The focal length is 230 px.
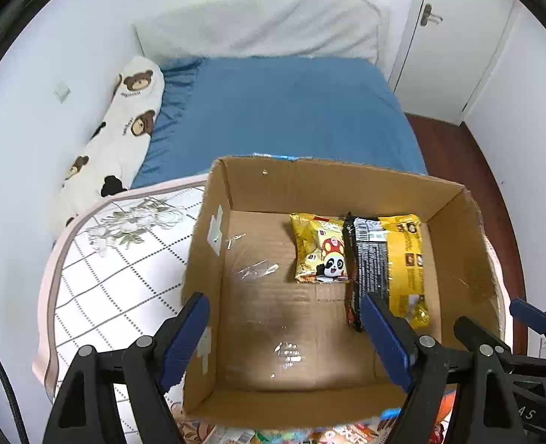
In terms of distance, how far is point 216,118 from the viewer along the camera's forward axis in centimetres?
90.3

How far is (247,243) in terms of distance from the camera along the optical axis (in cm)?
30.6

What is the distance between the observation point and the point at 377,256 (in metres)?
0.268

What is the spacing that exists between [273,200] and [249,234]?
0.057 meters

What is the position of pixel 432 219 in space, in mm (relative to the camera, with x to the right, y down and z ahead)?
(262, -6, 312)

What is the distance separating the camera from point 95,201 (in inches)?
26.07

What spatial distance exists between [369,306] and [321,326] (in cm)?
18.7

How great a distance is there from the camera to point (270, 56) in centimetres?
112.0

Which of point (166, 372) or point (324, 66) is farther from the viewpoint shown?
point (324, 66)

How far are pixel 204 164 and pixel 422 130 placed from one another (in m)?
1.705

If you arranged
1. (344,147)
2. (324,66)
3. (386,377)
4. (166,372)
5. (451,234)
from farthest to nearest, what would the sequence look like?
(324,66) > (344,147) > (451,234) > (386,377) > (166,372)

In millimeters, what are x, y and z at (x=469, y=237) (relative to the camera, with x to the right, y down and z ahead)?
(270, 19, 230)

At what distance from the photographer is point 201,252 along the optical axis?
0.210 metres

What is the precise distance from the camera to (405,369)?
0.190 ft

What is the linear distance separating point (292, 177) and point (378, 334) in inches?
8.04

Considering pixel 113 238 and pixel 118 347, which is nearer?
pixel 118 347

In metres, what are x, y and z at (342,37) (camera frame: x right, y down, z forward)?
(0.398, -1.129, 1.009)

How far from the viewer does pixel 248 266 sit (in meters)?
0.292

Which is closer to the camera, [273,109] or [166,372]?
[166,372]

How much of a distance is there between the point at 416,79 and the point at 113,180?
6.657 feet

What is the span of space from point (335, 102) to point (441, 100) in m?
1.343

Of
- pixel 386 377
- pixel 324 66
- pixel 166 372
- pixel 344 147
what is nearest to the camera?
pixel 166 372

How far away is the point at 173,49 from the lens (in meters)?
1.036
